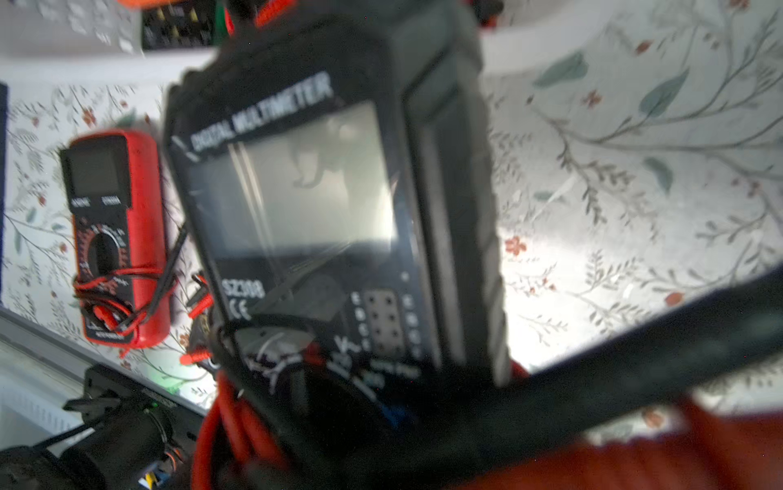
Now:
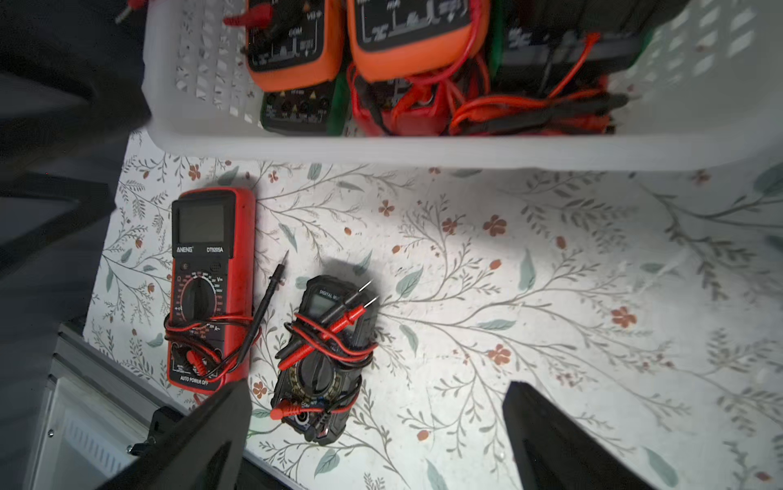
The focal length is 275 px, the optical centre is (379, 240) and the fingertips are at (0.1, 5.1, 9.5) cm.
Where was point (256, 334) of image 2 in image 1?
[167, 285]
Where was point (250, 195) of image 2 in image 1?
[148, 139]
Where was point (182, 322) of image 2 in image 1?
[89, 279]
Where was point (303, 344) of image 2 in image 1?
[207, 291]
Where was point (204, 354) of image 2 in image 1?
[113, 308]
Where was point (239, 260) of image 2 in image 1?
[141, 211]
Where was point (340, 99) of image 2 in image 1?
[222, 19]
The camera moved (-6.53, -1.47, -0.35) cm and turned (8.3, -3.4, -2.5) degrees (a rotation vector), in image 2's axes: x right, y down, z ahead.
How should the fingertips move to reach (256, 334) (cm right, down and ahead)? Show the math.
Match in image 1: (167, 285)
Lens distortion: small
Corrected for the turn = (167, 285) rotated by (-8.3, 3.4, 2.5) degrees = (183, 315)
Parallax in x = 183 - 256 = -73 px
Pixels from centre = 183 - 379 = -196 px
Depth = (focal length · move right - pixels from centre · move ahead) / parallax = (275 · (-6.53) - (-196) · (-0.35)) / (-73) = (-1795.75 - 68.6) / (-73) = -1864.35 / (-73) = 25.5 cm
Right of the camera ≈ -11.5 cm
Down from the camera ≈ 8.2 cm
Offset = (right, down, depth) - fingertips = (-11.5, 8.2, 25.5) - (0.1, 5.1, 9.5) = (-11.6, 3.1, 16.0) cm
Between the fingers? no
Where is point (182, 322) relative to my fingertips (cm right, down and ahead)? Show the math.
Match in image 1: (89, 279)
Lens distortion: small
Corrected for the turn = (89, 279) rotated by (-8.3, 3.4, 2.5) degrees = (112, 305)
Parallax in x = 112 - 182 = -70 px
Pixels from centre = 112 - 379 = -267 px
Depth = (focal length · move right - pixels from centre · move ahead) / parallax = (275 · (-6.53) - (-267) · (-0.35)) / (-70) = (-1795.75 - 93.45) / (-70) = -1889.2 / (-70) = 27.0 cm
Right of the camera ≈ -19.4 cm
Down from the camera ≈ 7.5 cm
Offset = (right, down, depth) - fingertips = (-19.4, 7.5, 27.0) - (0.1, 5.1, 9.5) = (-19.5, 2.4, 17.5) cm
Between the fingers? no
